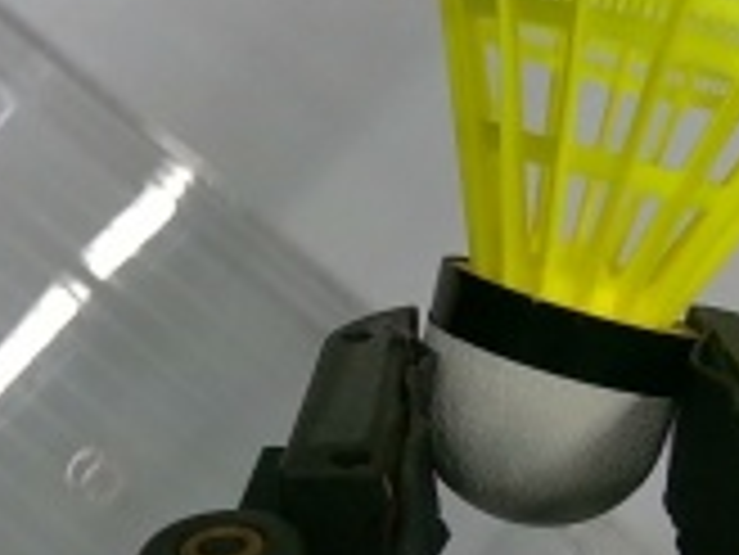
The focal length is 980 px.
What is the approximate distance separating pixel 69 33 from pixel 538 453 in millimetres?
241

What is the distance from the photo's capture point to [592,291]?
3.56 inches

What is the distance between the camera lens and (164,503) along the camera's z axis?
27.2 centimetres

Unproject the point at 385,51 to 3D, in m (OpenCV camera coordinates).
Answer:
(0.005, -0.065, 0.291)

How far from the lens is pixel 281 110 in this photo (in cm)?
28.8

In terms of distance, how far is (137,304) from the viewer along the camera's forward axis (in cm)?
28.0

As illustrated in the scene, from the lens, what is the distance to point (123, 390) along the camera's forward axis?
27.7cm

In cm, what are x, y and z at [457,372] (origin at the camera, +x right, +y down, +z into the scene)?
(0.9, 0.9, 9.4)

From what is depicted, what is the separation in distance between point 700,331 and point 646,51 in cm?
3.1

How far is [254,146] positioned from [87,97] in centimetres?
4.9

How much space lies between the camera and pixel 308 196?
28.4cm

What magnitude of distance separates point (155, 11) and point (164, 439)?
0.123 metres

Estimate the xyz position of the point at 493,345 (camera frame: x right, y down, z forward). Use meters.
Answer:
(0.012, 0.006, 0.091)

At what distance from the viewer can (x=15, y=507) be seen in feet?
0.894

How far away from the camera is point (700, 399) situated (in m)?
0.090

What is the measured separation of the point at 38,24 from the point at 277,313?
10.7 cm

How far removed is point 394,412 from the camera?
85 millimetres

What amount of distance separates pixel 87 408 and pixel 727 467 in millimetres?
224
